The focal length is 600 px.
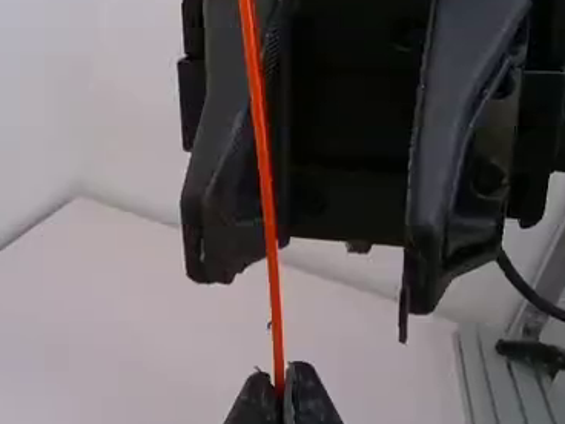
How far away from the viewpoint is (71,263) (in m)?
0.861

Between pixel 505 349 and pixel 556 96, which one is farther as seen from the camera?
pixel 505 349

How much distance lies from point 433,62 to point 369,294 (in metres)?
0.924

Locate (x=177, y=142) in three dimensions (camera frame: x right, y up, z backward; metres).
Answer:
(-0.174, 0.116, -0.990)

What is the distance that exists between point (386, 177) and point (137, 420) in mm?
559

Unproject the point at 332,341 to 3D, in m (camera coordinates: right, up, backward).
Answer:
(0.071, -0.183, -0.861)

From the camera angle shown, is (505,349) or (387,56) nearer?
(387,56)

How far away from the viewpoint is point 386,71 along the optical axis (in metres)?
0.149

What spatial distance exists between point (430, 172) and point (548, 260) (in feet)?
2.982

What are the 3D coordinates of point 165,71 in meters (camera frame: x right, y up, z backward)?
(-0.188, 0.225, -0.949)

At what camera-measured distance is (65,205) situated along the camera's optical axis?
1008 mm

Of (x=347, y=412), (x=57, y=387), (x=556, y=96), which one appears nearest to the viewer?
(x=556, y=96)

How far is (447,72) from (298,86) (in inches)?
2.13

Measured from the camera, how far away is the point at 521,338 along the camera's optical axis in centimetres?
93.2

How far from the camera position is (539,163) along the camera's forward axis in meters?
0.164

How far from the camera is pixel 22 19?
0.744 metres

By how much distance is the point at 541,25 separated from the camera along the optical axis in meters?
0.149

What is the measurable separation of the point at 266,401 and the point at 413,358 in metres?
0.844

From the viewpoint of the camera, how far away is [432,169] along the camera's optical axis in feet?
0.304

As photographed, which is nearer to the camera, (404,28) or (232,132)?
(232,132)

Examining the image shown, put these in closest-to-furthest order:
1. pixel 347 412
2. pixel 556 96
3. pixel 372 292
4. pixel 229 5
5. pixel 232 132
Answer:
pixel 232 132 → pixel 229 5 → pixel 556 96 → pixel 347 412 → pixel 372 292

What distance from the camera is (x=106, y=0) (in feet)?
3.030

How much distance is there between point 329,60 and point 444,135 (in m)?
0.062
